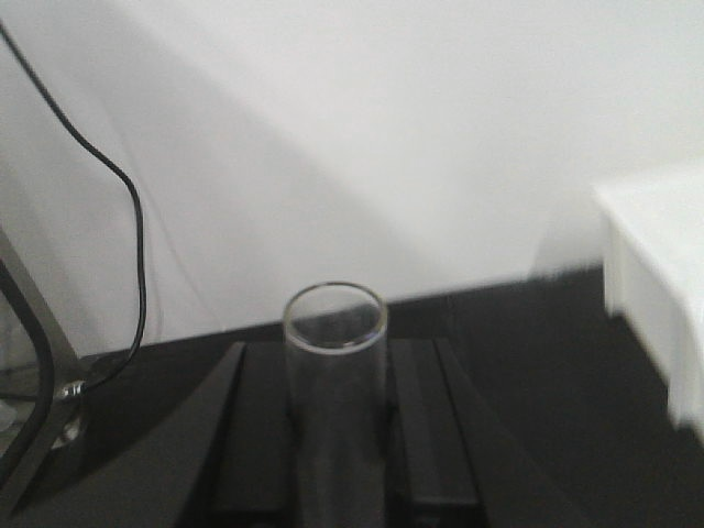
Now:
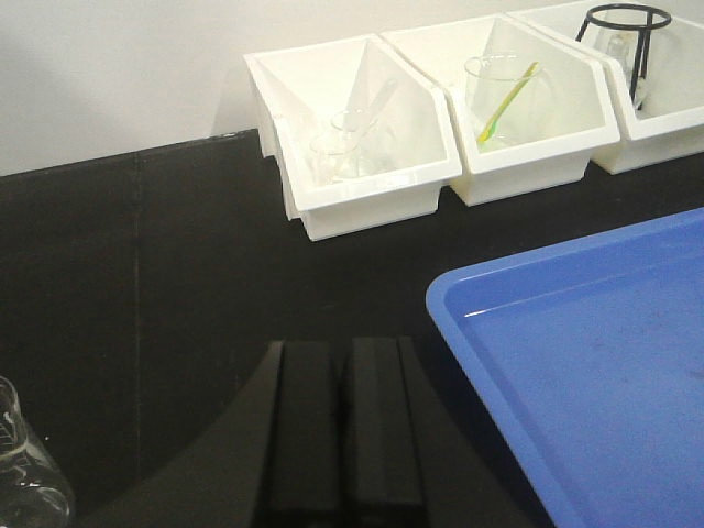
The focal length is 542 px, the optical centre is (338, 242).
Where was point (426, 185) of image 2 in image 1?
out of view
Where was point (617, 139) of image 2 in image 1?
out of view
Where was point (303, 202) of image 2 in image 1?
out of view
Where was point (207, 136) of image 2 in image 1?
[525, 277]
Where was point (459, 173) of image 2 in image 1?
out of view
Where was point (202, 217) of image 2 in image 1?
[545, 394]
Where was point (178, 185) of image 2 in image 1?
[503, 343]
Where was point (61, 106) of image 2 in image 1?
[378, 251]
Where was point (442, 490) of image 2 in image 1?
on the gripper
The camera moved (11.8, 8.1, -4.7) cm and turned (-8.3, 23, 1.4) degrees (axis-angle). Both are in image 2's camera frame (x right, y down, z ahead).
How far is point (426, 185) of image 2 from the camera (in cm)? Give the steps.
Same point in image 1: out of view, so can't triangulate
Depth ≈ 50.0 cm
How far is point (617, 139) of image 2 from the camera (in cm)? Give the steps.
Same point in image 1: out of view, so can't triangulate
Depth ≈ 50.7 cm
